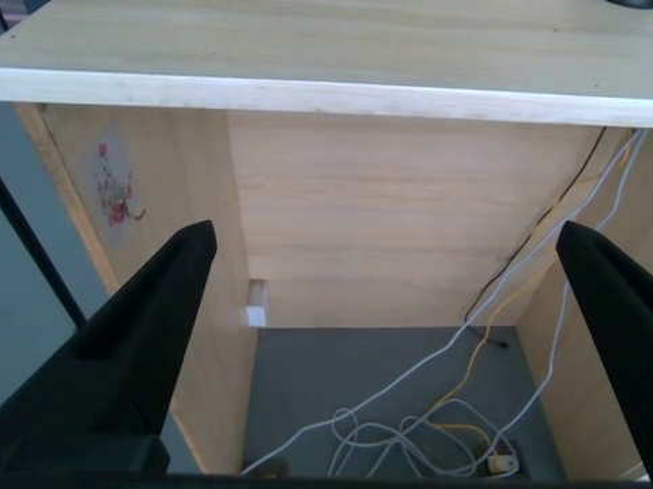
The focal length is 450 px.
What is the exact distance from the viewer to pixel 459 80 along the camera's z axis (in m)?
0.233

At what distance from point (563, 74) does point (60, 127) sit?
0.301m

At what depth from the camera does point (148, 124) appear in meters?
0.433

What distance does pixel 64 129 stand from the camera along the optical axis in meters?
0.293

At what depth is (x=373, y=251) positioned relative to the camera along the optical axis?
101.9cm

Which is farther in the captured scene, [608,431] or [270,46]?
[608,431]

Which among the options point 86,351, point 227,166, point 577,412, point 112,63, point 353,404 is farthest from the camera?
point 353,404

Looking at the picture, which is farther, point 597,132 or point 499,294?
point 499,294

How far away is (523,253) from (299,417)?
2.145 feet

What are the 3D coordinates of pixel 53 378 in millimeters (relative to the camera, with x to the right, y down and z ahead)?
(-46, 23, 80)

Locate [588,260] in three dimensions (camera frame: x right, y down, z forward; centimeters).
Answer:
(7.0, 0.4, 11.6)

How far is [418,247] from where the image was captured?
1011 mm

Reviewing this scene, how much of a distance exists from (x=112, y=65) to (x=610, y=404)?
1.003m

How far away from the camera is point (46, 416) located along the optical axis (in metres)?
0.073

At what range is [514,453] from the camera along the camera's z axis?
3.328 ft

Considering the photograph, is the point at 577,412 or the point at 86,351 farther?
the point at 577,412

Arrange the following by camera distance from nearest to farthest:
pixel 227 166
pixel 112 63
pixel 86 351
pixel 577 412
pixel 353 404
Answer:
pixel 86 351 < pixel 112 63 < pixel 227 166 < pixel 577 412 < pixel 353 404

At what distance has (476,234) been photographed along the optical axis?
982 mm

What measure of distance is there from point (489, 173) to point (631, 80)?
639 mm

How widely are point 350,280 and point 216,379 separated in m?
0.438

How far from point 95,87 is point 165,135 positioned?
0.254 meters

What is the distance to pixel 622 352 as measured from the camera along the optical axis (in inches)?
3.89

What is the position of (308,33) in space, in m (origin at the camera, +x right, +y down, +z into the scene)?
(-0.011, -0.129, 0.278)
